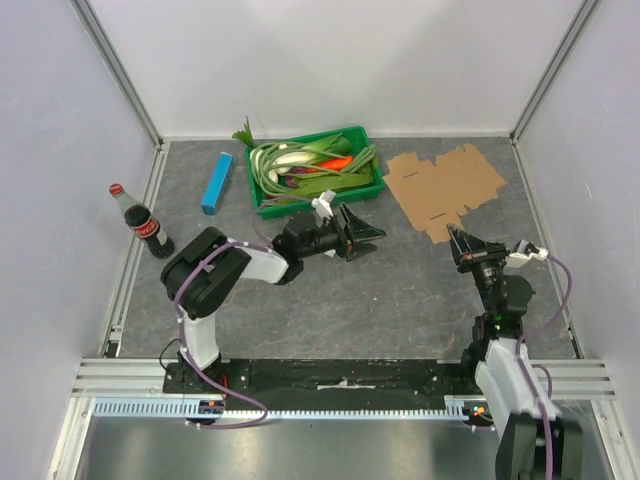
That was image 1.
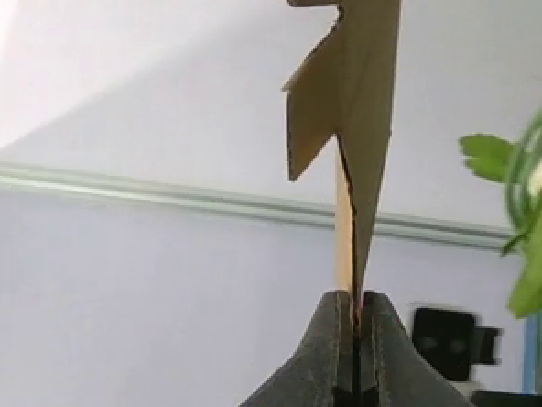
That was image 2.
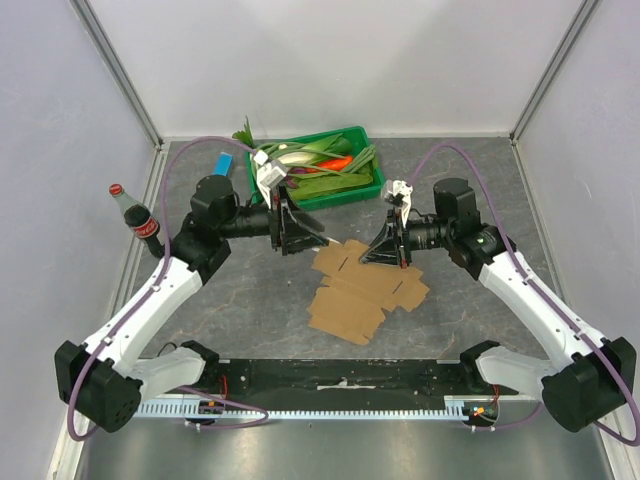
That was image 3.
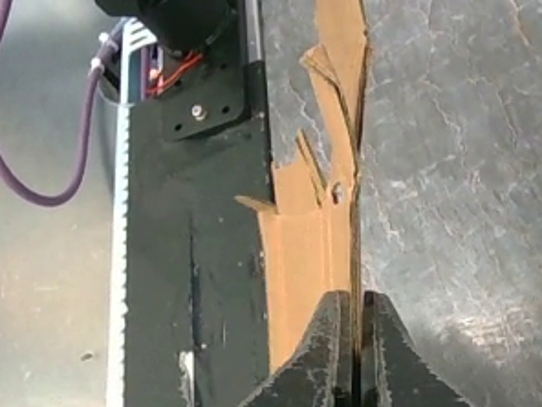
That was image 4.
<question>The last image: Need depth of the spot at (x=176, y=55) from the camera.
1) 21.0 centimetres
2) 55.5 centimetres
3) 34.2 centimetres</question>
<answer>2) 55.5 centimetres</answer>
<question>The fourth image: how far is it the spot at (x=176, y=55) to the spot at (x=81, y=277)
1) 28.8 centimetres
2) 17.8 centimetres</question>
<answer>2) 17.8 centimetres</answer>
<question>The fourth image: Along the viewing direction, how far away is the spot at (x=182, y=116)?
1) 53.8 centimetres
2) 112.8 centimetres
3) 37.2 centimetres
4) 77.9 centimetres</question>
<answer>1) 53.8 centimetres</answer>
